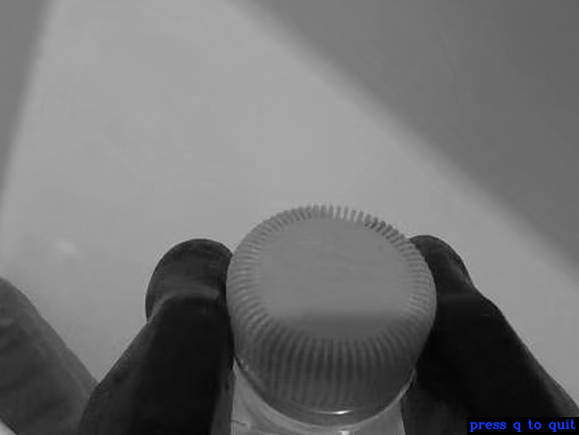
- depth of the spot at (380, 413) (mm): 79
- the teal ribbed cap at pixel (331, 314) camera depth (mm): 73
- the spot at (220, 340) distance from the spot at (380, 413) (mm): 28
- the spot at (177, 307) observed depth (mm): 71
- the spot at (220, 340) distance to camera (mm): 69
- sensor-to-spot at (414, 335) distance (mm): 73
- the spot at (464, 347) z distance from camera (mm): 68
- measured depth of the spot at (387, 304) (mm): 74
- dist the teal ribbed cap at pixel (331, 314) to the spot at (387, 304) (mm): 8
